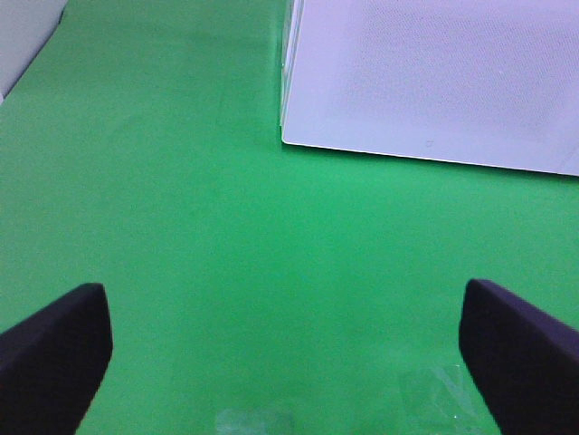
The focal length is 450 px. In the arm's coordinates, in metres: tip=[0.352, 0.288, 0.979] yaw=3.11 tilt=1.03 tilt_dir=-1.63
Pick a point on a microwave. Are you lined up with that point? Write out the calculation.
Microwave: at (434, 82)
Where the gripper would land if lowered straight down: (266, 430)
Offset right in the picture ≈ 0.111 m
Offset up in the picture ≈ 0.215 m
Picture right, in the arm's axes = (cos(yaw), sin(yaw)) = (cos(3.11), sin(3.11)) = (-1.000, 0.032)
Picture up, in the arm's axes = (-sin(yaw), cos(yaw)) = (-0.032, -1.000)
Move = offset right × picture right + offset up × picture up = 0.111 × (-1.000, 0.032) + 0.215 × (-0.032, -1.000) = (-0.118, -0.211) m
Target = tip + move = (0.352, 0.288) + (-0.118, -0.211) = (0.234, 0.077) m
Length of the move = √((-0.118)² + (-0.211)²) = 0.242 m
Lined up (within 0.02 m)? 0.242 ≥ 0.02, so no
